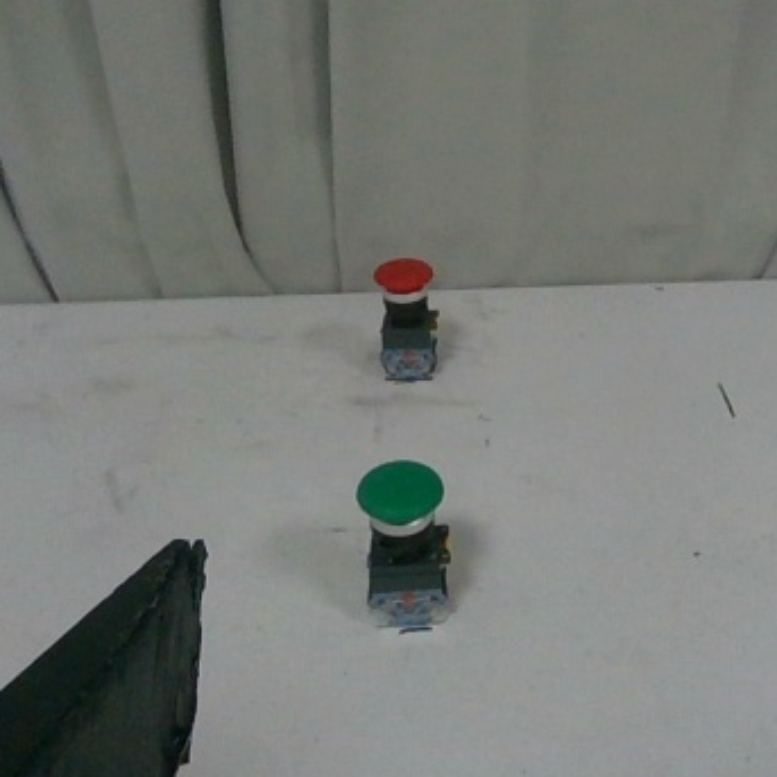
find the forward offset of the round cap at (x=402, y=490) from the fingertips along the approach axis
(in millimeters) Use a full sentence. The approach-axis offset between the TCP and the round cap at (x=402, y=490) is 234 mm.
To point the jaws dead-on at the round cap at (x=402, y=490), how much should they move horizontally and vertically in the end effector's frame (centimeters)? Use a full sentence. In the gripper's own frame, pointing the fingers straight at the round cap at (x=402, y=490) calls for a shift of 3.5 cm to the left and 18.5 cm down.
